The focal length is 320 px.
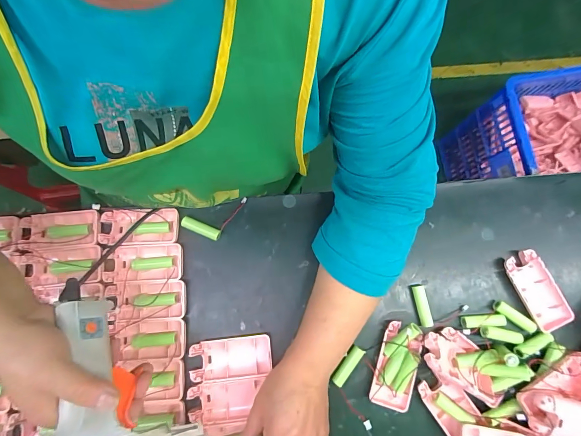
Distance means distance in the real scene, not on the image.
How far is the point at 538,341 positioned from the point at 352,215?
0.912ft

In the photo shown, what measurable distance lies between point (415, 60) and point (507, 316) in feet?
1.071

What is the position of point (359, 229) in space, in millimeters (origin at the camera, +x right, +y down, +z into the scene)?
(71, 12, 334)

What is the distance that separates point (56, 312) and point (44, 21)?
9.22 inches

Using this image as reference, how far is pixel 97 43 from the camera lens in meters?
0.209

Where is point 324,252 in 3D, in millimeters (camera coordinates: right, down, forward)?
(39, 39, 367)

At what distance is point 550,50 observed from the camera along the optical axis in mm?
1411

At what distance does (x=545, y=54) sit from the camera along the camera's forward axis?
1.427 m

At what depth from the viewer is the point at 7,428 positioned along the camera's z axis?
36.4 centimetres

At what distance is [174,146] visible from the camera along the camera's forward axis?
0.270 metres

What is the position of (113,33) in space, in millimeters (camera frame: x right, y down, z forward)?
(-112, -116, 204)

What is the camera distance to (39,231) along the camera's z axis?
407 millimetres

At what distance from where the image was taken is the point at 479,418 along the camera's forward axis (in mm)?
367

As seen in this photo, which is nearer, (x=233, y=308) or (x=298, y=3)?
(x=298, y=3)

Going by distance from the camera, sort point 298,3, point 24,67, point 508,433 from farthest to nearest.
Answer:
point 508,433, point 24,67, point 298,3

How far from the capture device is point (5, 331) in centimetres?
24.5

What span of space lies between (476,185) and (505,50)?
1.549 m

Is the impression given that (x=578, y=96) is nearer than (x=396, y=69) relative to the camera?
No

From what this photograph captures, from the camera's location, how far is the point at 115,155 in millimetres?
273

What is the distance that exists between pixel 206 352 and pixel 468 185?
1.313 feet

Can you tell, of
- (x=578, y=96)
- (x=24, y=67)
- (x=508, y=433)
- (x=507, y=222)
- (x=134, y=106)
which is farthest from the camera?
(x=578, y=96)

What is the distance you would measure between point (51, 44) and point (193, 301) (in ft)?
0.964

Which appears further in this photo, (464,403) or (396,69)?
(464,403)
